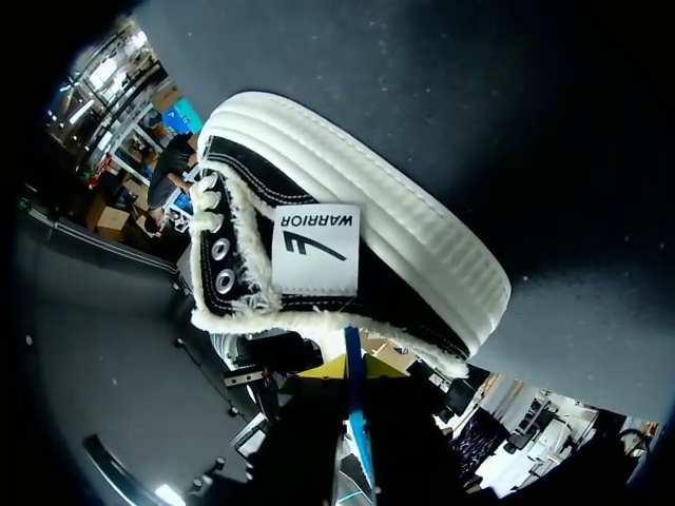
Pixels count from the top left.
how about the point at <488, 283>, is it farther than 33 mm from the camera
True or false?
True.
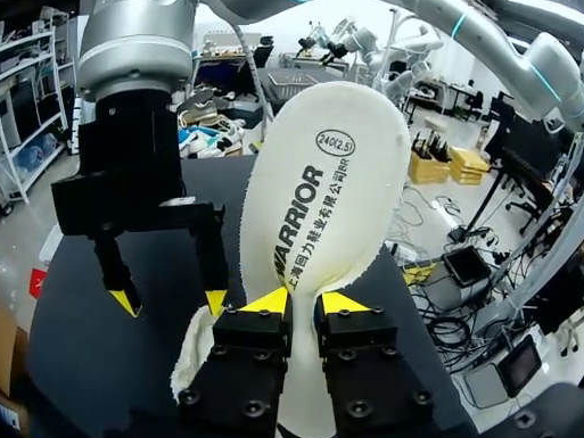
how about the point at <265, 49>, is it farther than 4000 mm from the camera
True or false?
False.
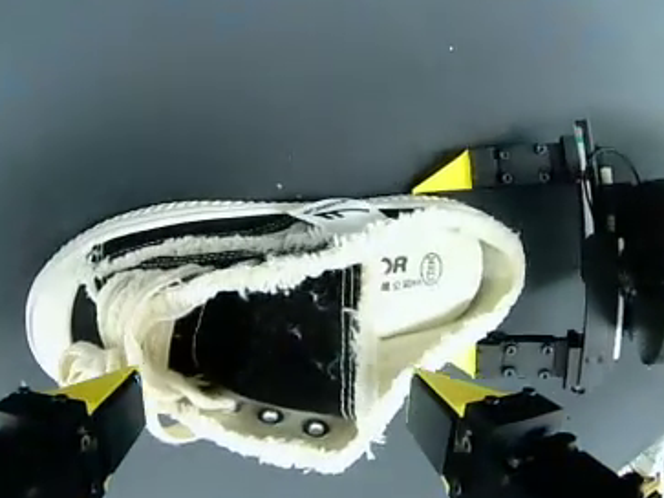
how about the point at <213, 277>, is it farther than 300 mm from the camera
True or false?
False.
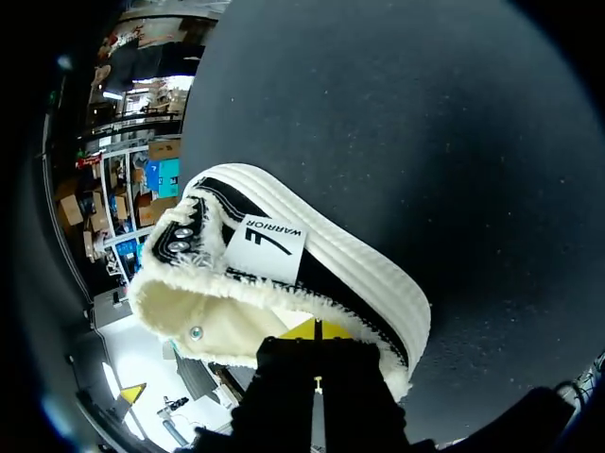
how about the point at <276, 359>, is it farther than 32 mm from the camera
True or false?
True.
